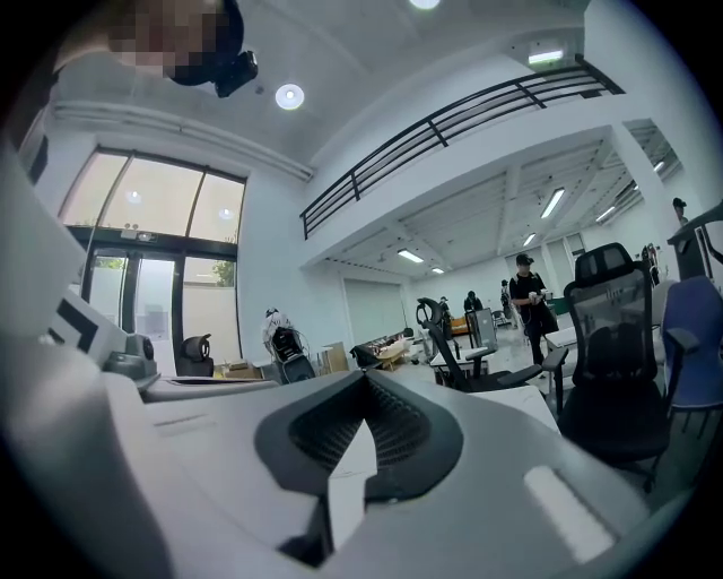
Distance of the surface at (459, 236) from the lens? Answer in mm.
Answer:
around 3635 mm
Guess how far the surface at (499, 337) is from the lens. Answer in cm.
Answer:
around 392.4 cm
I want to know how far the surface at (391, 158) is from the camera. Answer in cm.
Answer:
around 221.0 cm
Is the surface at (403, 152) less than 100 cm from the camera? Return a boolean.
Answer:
false
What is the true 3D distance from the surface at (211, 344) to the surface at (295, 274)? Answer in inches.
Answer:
around 76.0 in
